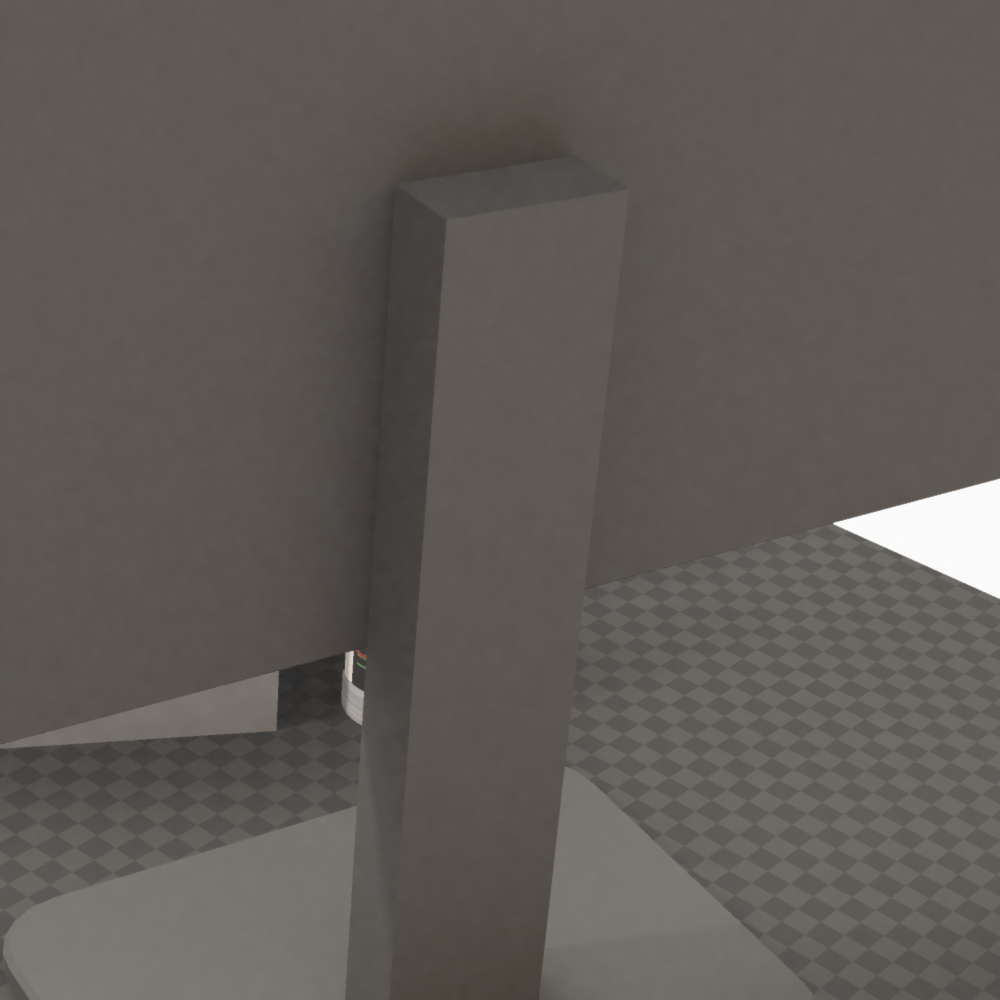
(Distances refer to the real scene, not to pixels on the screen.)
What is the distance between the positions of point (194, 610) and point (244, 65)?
0.492ft

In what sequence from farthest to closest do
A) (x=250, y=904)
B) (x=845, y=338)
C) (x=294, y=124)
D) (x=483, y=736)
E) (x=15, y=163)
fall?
(x=250, y=904), (x=845, y=338), (x=483, y=736), (x=294, y=124), (x=15, y=163)

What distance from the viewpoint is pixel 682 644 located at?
96.2cm

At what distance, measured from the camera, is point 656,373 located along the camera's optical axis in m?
0.696

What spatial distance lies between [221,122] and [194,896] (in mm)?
302

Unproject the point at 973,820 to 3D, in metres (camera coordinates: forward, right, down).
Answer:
(0.873, 0.170, 0.115)

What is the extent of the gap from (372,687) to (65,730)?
22.1 cm

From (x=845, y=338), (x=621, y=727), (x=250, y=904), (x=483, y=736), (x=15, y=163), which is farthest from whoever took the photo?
(x=621, y=727)

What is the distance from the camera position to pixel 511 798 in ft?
2.312

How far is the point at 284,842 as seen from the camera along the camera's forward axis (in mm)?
814

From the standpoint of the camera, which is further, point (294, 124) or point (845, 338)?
point (845, 338)

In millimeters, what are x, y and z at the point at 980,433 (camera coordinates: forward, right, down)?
(787, 156, -22)

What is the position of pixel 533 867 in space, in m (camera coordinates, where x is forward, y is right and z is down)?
(0.724, 0.010, 0.110)

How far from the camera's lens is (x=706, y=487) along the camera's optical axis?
0.729 metres

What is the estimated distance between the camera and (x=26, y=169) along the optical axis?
0.558 m

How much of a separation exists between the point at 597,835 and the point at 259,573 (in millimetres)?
227

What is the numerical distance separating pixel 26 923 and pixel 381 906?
0.428ft

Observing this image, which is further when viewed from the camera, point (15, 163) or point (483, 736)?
point (483, 736)

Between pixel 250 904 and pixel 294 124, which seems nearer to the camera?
pixel 294 124

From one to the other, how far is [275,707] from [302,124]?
337 mm

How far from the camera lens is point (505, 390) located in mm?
632

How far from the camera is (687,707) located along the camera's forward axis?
92.3 centimetres

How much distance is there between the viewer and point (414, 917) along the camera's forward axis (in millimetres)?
705
